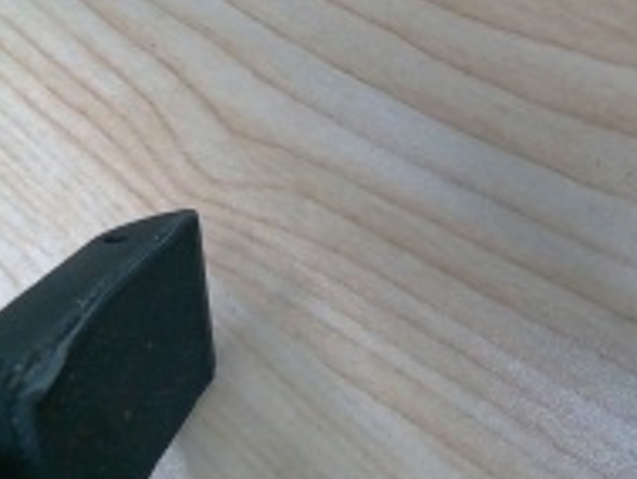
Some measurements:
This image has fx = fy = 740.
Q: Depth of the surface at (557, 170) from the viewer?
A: 12.6 cm
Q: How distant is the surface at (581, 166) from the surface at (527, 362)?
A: 3.6 cm
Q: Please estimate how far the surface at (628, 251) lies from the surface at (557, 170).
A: 1.9 cm
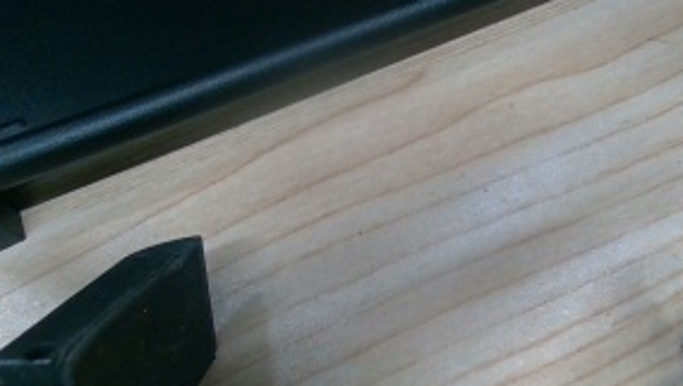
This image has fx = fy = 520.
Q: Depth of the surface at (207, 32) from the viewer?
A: 11.4 cm
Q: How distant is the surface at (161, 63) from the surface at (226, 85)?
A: 1.5 cm
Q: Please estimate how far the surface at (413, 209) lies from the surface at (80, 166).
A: 6.7 cm
